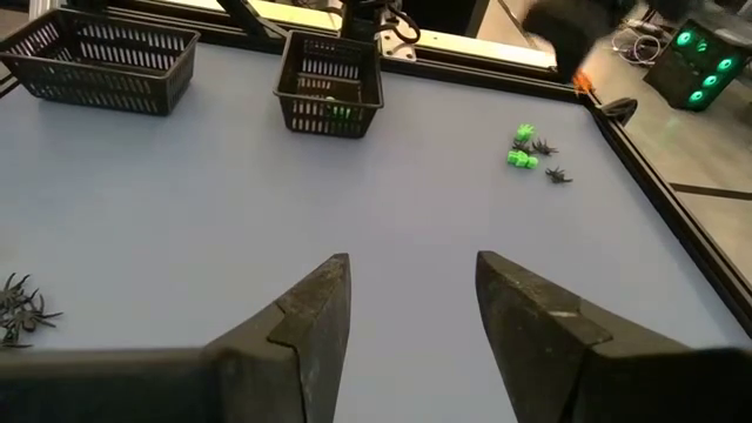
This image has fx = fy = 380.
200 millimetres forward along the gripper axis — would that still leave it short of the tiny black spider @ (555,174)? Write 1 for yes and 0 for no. 1
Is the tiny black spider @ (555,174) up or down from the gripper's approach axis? down
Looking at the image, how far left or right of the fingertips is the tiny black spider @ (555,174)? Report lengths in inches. 8.0 inches right
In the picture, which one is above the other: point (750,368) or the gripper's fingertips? the gripper's fingertips
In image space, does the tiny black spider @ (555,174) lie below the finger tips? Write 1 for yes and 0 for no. 0
